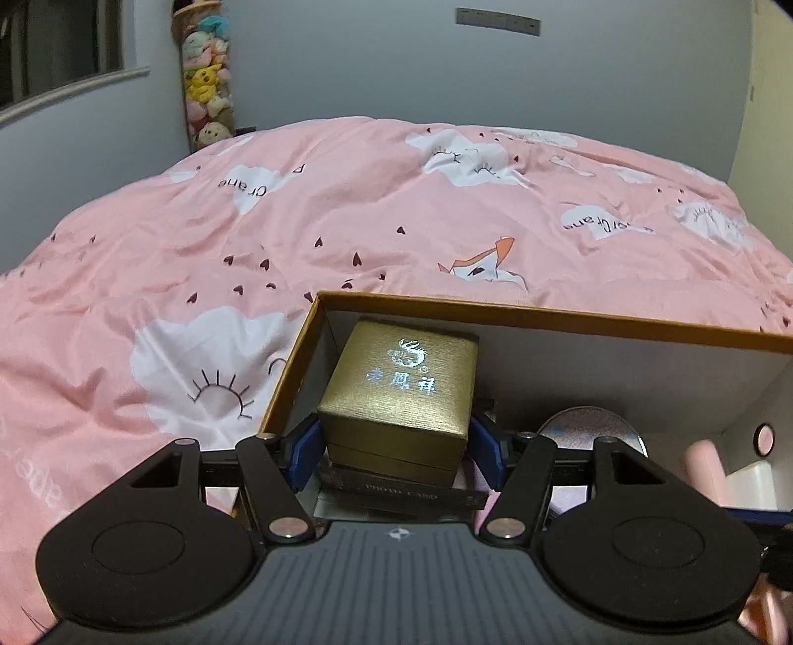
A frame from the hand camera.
compared to the pink bed cover at pixel (x=152, y=321), the box at pixel (x=395, y=406) is more to the right in this shot.
Pushing the pink bed cover at pixel (x=152, y=321) to the box at pixel (x=395, y=406) moves it, in depth from the camera, closer
